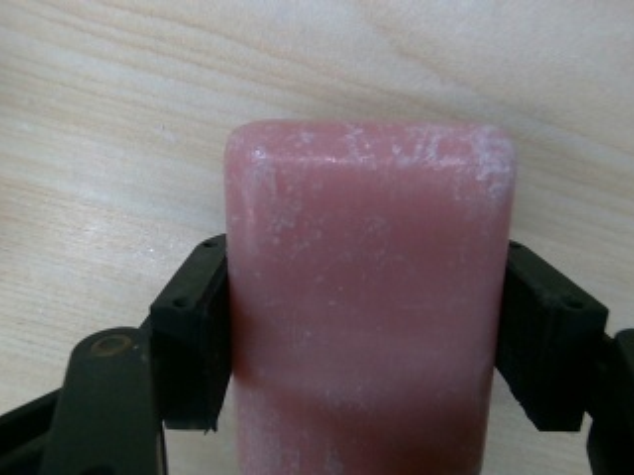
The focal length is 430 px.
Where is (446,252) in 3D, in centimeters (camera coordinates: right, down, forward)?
(2.2, 0.2, 7.1)

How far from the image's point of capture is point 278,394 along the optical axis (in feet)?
0.261

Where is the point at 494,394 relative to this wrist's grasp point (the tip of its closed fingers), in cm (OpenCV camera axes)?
(3.9, 3.7, 0.5)

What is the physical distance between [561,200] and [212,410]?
0.092 meters

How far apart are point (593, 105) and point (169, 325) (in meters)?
0.104

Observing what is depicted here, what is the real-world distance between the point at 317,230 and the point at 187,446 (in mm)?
91

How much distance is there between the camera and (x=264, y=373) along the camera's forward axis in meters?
0.079

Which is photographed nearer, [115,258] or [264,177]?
[264,177]

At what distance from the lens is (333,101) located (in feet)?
0.347

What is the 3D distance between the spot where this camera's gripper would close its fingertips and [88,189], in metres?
0.074

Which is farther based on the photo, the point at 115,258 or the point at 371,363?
the point at 115,258

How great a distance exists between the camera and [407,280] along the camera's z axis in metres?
0.073

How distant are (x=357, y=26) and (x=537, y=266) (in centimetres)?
6.7

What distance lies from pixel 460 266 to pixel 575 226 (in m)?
0.053

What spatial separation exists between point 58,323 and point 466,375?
113mm

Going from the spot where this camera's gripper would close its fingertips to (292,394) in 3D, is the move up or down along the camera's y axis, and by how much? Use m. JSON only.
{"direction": "down", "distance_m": 0.023}

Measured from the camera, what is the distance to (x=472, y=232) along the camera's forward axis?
0.071m

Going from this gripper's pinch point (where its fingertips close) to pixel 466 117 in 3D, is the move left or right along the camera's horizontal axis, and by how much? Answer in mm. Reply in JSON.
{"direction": "right", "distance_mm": 26}

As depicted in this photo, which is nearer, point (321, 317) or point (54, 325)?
point (321, 317)

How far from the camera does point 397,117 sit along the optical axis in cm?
10.5

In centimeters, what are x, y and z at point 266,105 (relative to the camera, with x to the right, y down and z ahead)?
(-1.3, -3.3, 10.7)

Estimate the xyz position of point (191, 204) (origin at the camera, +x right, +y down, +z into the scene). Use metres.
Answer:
(-0.033, -0.009, 0.114)

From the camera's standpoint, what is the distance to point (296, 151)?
0.069 metres

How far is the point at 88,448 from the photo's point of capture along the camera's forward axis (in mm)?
49

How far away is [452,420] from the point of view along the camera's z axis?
3.07 inches
